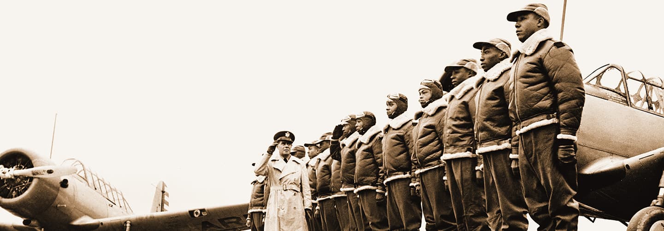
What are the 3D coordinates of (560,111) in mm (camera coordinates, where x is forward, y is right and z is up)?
(4586, 1603, 31)

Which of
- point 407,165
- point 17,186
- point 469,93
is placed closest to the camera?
point 469,93

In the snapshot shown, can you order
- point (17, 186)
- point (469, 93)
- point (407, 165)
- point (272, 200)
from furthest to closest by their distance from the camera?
point (17, 186)
point (272, 200)
point (407, 165)
point (469, 93)

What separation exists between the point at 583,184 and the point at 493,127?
7.15 feet

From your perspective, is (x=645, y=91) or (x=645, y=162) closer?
(x=645, y=162)

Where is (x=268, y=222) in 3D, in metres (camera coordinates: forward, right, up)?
(8.44, -0.82, -1.38)

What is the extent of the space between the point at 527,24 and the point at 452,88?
2114 mm

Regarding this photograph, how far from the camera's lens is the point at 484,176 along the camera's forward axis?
5.33 metres

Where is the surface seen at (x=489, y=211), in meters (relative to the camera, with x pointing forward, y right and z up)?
(5.33, 1.28, -0.78)

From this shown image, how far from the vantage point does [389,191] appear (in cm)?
714

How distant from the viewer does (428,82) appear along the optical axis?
715cm

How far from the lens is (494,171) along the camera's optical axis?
5.14 metres

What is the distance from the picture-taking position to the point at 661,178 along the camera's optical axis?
718cm

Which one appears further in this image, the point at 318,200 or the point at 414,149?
the point at 318,200

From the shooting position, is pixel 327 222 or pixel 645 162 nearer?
pixel 645 162

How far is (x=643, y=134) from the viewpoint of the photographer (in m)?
8.44

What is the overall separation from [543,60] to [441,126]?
73.3 inches

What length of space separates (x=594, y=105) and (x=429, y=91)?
95.3 inches

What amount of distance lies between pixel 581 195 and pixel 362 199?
8.57 ft

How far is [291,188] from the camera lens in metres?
8.58

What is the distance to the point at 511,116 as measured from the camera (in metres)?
5.02

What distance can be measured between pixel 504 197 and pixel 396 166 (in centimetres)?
221

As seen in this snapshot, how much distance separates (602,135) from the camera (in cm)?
801
